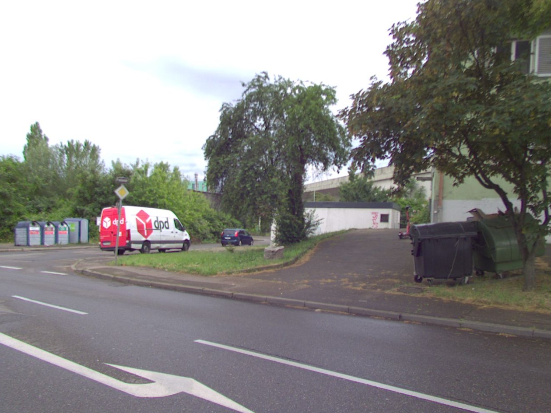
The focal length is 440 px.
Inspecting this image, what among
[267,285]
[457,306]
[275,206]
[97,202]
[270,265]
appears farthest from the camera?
[97,202]

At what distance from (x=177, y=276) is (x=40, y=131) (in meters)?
49.9

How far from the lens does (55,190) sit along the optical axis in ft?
141

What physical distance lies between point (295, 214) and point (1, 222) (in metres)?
27.7

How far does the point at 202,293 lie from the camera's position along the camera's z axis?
34.9 feet

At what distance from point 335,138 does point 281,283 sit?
745 cm

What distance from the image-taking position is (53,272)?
15.2 metres

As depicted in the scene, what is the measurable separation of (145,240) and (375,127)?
58.3 feet

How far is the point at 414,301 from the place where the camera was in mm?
8743

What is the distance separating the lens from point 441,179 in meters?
16.1

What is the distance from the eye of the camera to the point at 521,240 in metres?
9.91

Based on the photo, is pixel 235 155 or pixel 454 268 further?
pixel 235 155

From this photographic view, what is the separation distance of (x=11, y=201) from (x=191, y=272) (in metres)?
28.6

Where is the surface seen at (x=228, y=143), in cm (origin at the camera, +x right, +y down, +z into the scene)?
(-202, -260, 1860)

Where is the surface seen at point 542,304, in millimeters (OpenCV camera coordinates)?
(4910, 1764, 8241)

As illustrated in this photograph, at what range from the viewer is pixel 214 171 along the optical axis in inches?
699

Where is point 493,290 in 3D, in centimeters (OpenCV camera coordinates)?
(458, 172, 934)

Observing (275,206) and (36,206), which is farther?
(36,206)

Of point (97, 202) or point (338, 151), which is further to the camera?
point (97, 202)

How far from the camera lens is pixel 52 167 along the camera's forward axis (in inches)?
1681

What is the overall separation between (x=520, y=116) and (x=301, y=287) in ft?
19.1

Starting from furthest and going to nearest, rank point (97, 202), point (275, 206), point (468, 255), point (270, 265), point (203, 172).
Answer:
point (97, 202) → point (203, 172) → point (275, 206) → point (270, 265) → point (468, 255)

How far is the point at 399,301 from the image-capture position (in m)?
8.76
